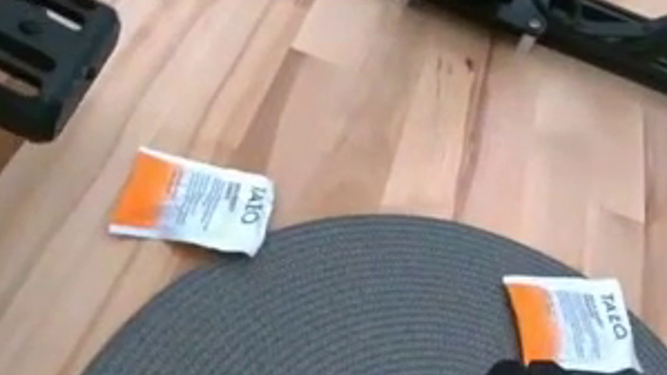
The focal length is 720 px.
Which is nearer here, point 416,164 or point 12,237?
point 12,237

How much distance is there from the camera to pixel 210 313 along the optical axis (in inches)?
14.97

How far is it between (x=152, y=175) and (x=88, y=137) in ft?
0.149

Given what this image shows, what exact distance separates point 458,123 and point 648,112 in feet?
0.594

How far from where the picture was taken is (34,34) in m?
0.265

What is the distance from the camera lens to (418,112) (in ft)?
1.693

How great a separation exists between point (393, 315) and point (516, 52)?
11.29 inches

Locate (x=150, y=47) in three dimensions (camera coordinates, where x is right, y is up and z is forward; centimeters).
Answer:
(-11.3, 8.7, 50.3)

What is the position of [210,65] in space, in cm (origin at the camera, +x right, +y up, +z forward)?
(-7.6, 7.7, 50.4)

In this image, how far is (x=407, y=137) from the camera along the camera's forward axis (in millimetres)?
497

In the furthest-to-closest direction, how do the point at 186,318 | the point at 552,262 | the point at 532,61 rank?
the point at 532,61, the point at 552,262, the point at 186,318

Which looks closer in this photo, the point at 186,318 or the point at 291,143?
the point at 186,318

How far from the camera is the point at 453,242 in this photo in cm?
44.1

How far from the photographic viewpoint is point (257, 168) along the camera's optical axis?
0.454 meters

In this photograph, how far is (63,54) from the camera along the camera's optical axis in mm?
262

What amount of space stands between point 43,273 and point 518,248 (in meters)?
0.266

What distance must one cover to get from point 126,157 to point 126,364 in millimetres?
133

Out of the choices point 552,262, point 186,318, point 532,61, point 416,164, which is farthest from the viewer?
point 532,61

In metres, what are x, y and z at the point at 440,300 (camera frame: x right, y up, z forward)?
(0.062, -0.065, 0.411)

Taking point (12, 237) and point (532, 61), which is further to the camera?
point (532, 61)

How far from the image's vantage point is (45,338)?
360mm

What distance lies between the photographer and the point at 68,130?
1.458ft

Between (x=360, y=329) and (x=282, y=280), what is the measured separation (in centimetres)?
5.0
